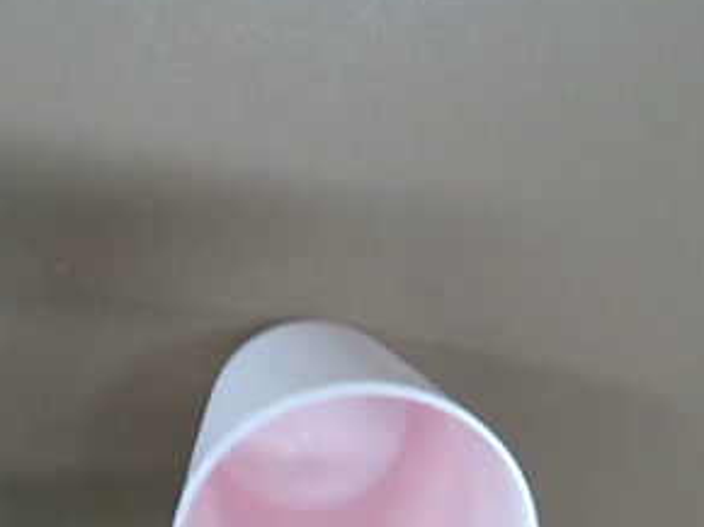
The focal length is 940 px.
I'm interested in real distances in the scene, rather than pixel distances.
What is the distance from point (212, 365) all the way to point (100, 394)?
32 mm

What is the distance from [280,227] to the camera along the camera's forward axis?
256mm

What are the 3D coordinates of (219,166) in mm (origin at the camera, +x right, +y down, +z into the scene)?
(-36, -26, 250)

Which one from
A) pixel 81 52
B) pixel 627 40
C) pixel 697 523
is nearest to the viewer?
pixel 81 52

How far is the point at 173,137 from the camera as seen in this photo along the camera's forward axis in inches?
9.68

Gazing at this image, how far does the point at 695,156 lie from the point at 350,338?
11.0 cm

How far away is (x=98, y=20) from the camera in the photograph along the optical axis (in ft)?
0.774

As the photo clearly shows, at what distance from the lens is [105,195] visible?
0.807 ft

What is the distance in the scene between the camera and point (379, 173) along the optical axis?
10.17 inches

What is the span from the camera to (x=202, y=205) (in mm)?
251

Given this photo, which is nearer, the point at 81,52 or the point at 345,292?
the point at 81,52

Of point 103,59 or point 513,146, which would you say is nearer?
point 103,59

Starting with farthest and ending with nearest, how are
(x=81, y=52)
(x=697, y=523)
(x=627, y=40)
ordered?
(x=697, y=523) → (x=627, y=40) → (x=81, y=52)

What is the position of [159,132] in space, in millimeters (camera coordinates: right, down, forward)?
(-51, -34, 245)

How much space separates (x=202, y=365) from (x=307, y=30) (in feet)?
0.311

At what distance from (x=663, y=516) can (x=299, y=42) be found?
0.599 ft

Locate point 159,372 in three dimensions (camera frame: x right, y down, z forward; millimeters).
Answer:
(-54, 31, 259)

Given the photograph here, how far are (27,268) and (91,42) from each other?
0.203 ft

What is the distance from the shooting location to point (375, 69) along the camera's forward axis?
9.91 inches

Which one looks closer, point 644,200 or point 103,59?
point 103,59

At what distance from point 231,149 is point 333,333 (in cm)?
5.6

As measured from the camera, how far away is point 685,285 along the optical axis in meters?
0.283

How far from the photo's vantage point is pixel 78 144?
0.242m
